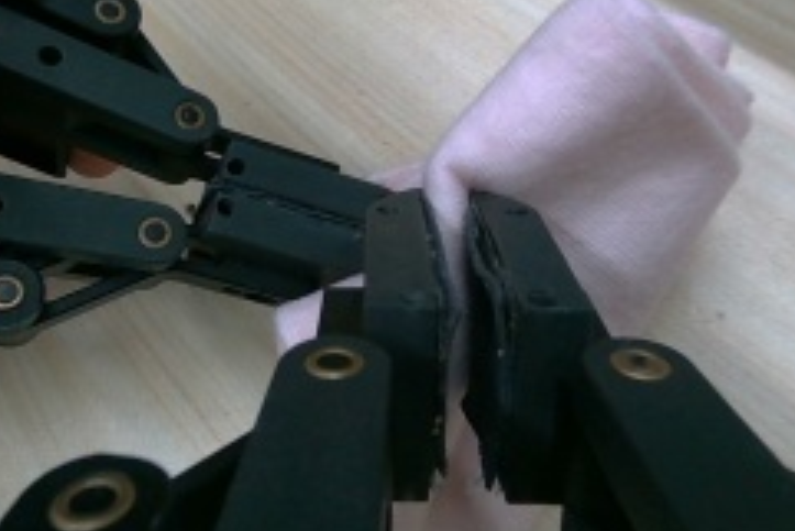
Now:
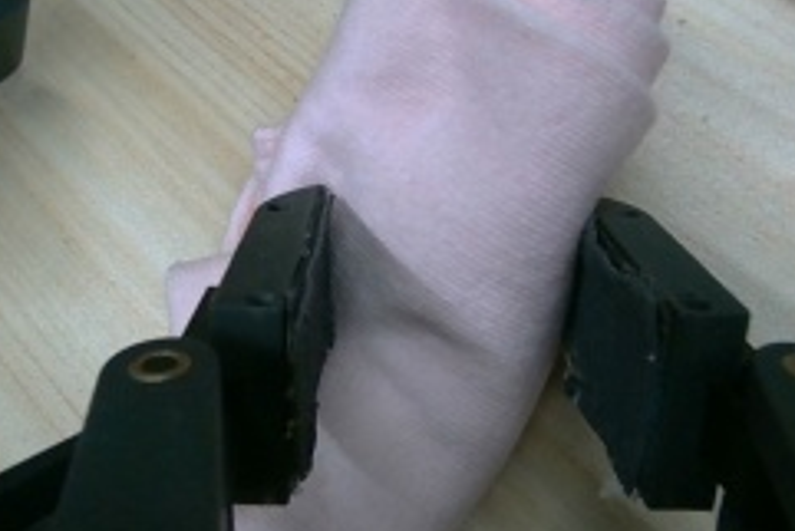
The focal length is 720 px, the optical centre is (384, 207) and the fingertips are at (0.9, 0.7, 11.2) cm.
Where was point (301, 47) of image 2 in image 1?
[390, 102]
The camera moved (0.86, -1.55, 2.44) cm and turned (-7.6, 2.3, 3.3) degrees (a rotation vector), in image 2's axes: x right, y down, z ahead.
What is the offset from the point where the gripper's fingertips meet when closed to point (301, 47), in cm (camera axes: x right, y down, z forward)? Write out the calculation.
Match in image 1: (390, 102)
Lens distortion: small
Without the rotation = (390, 102) rotated by (7.6, -2.3, -3.3) degrees = (352, 3)
Parallax in x = 352 - 301 = 51 px
Pixels from centre = 352 - 384 = -32 px
Depth = (focal length × move right - pixels from centre × move ahead) / parallax = (720 × 0.86 - (-32) × 2.44) / 51 = (619.2 - (-78.08)) / 51 = 697.28 / 51 = 13.7 cm
Right of the camera = (x - centre x) × depth / focal length = (301 - 384) × 13.7 / 720 = -1.6 cm
Down from the camera = (y - centre y) × depth / focal length = (47 - 207) × 13.7 / 720 = -3.0 cm
Offset = (right, down, depth) - fingertips = (-1.6, -3.0, 13.7) - (0.9, 0.7, 11.2) = (-2.5, -3.7, 2.5) cm
Between the fingers? no
